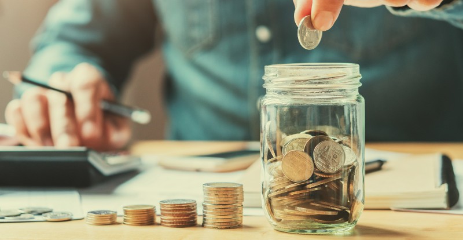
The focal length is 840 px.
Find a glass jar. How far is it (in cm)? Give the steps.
Location: (312, 146)
Edge pixels: (311, 64), (313, 232)
Size in the image = √((313 − 311)² + (232 − 64)²) = 168 px
Physical size ≈ 10.4 cm
Distance = focal length × physical size ÷ size in the image = 840 × 10.4 ÷ 168 = 52.0 cm
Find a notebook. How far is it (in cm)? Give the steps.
Location: (391, 183)
Edge pixels: (243, 188), (455, 183)
Size in the image = √((455 − 243)² + (188 − 183)²) = 212 px
Physical size ≈ 15.2 cm
Distance = focal length × physical size ÷ size in the image = 840 × 15.2 ÷ 212 = 60.2 cm
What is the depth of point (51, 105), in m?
0.842
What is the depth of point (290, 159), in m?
0.509
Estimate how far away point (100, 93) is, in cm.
89.7
